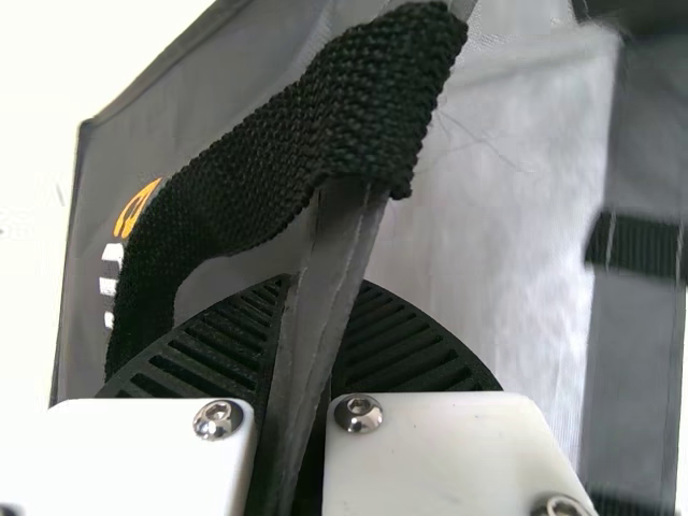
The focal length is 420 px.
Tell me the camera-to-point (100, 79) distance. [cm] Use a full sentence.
The estimated depth of point (100, 79) from the camera is 45.9 centimetres.
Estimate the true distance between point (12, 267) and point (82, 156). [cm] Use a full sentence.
The vector from point (12, 267) to point (82, 156) has a length of 12.8 centimetres.
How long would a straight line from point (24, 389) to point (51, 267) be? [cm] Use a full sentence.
The Euclidean distance from point (24, 389) to point (51, 267) measures 11.3 centimetres.
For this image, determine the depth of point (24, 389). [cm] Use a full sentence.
The depth of point (24, 389) is 37.2 centimetres.
